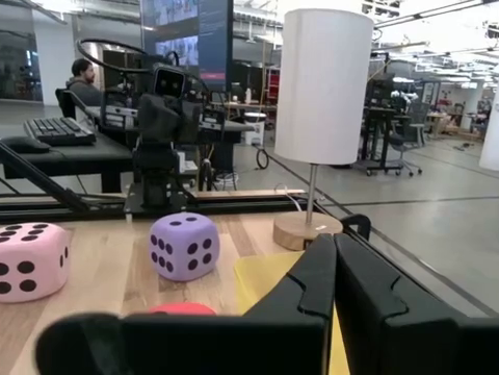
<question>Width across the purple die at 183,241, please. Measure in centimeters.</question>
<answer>That'd be about 10cm.</answer>
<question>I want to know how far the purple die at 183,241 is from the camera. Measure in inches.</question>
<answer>It's roughly 19in from the lens.</answer>
